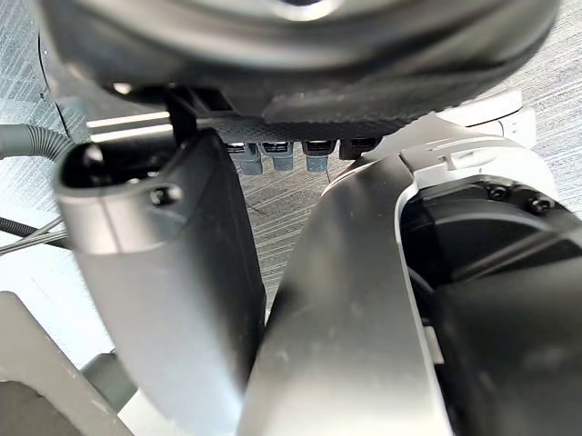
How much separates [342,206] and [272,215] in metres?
0.754

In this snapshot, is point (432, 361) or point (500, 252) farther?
point (500, 252)

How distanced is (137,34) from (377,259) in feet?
0.203

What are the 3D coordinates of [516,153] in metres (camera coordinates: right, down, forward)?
(0.099, -0.032, 0.123)

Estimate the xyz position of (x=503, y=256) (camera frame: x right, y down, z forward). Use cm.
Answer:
(6.4, 1.0, 8.5)

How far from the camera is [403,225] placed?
0.316ft

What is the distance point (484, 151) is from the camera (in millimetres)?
120

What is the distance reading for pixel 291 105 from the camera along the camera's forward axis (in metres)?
0.054

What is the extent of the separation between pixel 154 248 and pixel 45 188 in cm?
146.5

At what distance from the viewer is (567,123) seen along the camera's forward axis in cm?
52.2

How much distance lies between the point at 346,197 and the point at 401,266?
35mm

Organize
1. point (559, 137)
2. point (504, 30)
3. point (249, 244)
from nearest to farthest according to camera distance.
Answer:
point (504, 30)
point (249, 244)
point (559, 137)

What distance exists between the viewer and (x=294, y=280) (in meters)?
0.070

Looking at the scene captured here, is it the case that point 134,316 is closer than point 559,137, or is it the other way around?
point 134,316

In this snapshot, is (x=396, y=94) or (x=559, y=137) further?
(x=559, y=137)

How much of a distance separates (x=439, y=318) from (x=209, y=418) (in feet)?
0.179

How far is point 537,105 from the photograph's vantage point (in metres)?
0.526

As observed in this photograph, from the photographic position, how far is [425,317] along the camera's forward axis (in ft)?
0.203

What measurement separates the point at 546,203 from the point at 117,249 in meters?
0.120

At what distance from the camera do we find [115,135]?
52mm

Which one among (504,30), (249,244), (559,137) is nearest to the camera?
(504,30)

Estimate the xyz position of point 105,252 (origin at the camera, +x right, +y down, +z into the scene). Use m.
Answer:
(-0.030, 0.004, 0.043)

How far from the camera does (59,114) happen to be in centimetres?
90.6
